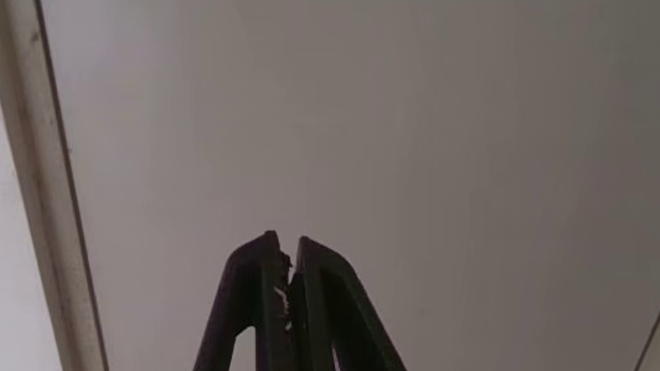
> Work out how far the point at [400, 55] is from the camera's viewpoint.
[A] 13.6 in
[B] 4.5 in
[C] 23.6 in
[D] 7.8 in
[C]
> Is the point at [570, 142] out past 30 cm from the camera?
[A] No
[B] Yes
[B]
